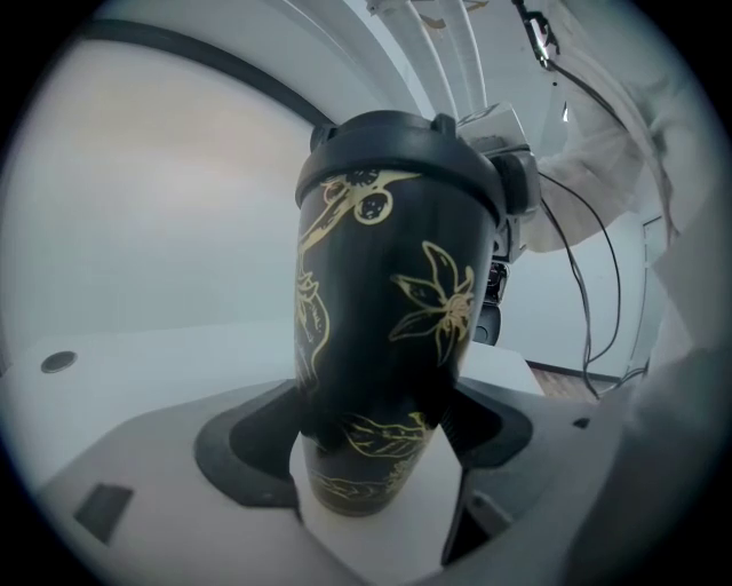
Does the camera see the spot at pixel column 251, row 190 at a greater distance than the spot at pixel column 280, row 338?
yep
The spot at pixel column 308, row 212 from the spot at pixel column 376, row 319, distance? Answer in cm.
5.0
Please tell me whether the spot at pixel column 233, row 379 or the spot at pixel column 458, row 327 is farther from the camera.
spot at pixel column 233, row 379
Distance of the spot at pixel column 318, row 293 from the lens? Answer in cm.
6.2
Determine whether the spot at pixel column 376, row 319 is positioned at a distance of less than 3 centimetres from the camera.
nope
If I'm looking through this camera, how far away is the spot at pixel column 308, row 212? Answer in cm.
6.4
